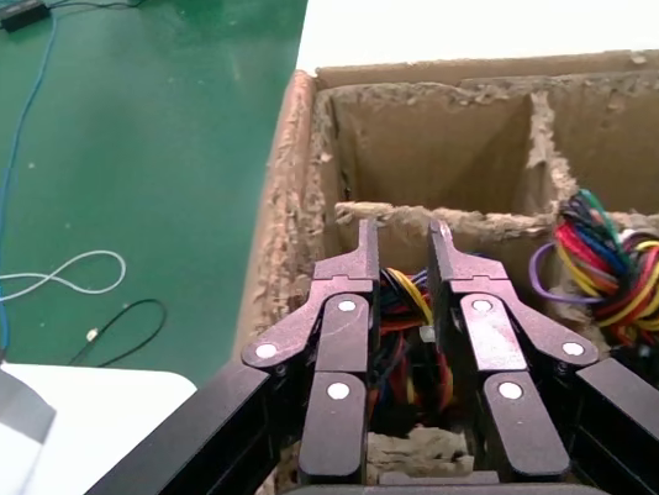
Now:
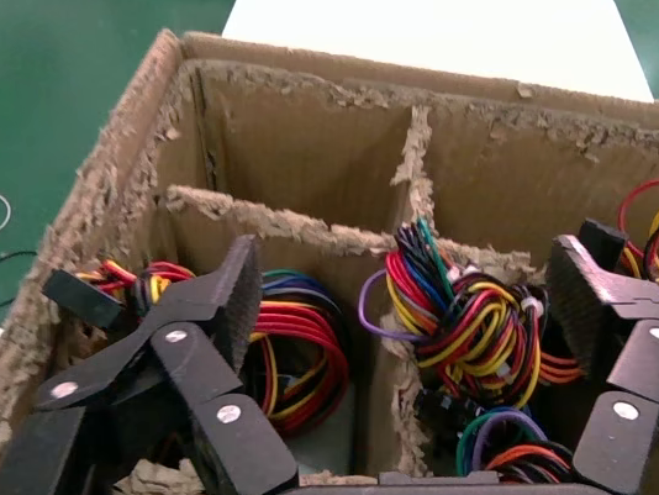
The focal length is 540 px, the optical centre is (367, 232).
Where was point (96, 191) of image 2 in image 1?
[286, 216]
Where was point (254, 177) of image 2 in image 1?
[384, 186]
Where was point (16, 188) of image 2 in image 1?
[126, 243]
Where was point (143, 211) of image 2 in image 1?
[322, 228]
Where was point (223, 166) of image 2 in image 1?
[356, 181]
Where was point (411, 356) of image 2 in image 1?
[590, 318]
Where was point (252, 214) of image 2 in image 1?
[412, 216]
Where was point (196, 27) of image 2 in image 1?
[257, 66]
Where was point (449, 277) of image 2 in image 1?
[619, 240]
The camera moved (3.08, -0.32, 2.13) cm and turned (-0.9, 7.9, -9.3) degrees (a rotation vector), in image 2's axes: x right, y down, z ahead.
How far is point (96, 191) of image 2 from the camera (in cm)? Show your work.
Match in image 1: (286, 216)
Lens distortion: small
With the camera's turn undone = (286, 216) rotated by (0.9, -7.9, 9.3) degrees = (213, 187)
Disparity in x = 213 − 96 = 117 px
Pixels from centre = 213 − 367 = -154 px
Depth = (focal length × move right − pixels from centre × move ahead) ÷ disparity = (540 × 3.08 − (-154) × 2.13) ÷ 117 = (1663.2 − (-328.02)) ÷ 117 = 1991.22 ÷ 117 = 17.0 cm
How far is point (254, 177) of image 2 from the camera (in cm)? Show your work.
Match in image 1: (384, 186)
Lens distortion: small
With the camera's turn undone = (384, 186) rotated by (0.9, -7.9, 9.3) degrees = (318, 175)
Disparity in x = 318 − 254 = 64 px
Pixels from centre = 318 − 367 = -49 px
Depth = (focal length × move right − pixels from centre × move ahead) ÷ disparity = (540 × 3.08 − (-49) × 2.13) ÷ 64 = (1663.2 − (-104.37)) ÷ 64 = 1767.57 ÷ 64 = 27.6 cm
